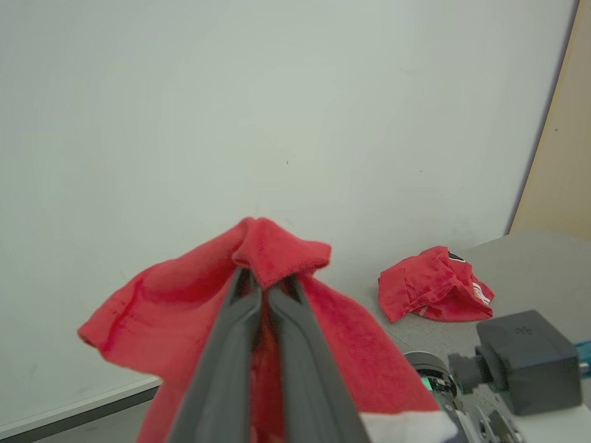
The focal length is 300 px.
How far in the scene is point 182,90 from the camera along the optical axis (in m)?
0.573

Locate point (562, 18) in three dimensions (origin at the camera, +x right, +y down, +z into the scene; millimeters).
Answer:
(1096, -838, 1319)

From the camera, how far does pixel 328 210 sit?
0.894 m

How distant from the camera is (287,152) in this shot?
29.73 inches

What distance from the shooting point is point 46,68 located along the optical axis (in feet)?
1.432

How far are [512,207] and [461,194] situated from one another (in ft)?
1.836

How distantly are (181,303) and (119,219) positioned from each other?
1.776ft

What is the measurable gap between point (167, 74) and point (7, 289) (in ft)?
1.663

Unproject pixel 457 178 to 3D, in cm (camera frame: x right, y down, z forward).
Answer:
(61.7, -16.3, 123.4)

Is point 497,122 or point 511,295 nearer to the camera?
point 511,295

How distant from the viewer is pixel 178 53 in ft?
1.807

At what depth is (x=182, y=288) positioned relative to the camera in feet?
0.395

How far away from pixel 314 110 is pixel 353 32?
210 mm

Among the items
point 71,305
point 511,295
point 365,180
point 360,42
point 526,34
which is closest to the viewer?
point 71,305

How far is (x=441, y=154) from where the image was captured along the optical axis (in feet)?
3.691

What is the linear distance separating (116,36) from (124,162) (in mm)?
216

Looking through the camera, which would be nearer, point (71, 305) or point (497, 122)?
point (71, 305)

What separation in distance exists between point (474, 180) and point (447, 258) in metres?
0.837

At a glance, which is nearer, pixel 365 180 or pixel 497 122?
pixel 365 180

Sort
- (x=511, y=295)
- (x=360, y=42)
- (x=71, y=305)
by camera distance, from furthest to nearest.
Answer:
(x=360, y=42)
(x=511, y=295)
(x=71, y=305)

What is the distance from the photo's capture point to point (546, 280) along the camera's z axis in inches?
28.94

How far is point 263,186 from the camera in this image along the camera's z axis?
2.440 ft

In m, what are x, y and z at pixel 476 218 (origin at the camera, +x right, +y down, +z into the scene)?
(0.811, -0.013, 1.442)
